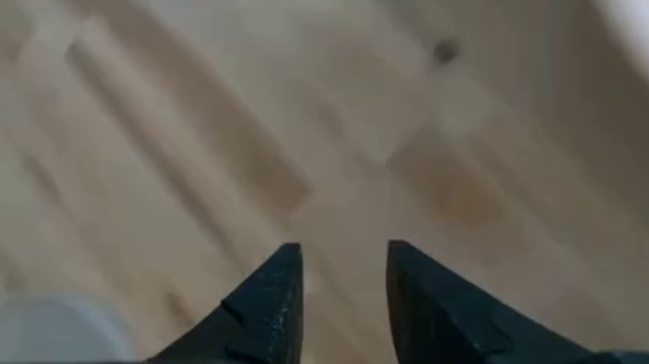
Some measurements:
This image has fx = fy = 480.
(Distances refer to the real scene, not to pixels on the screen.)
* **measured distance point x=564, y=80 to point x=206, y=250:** 26.0 centimetres
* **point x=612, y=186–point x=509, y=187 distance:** 5.1 centimetres
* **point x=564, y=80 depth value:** 27.0 centimetres
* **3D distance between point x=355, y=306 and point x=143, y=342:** 18.6 centimetres
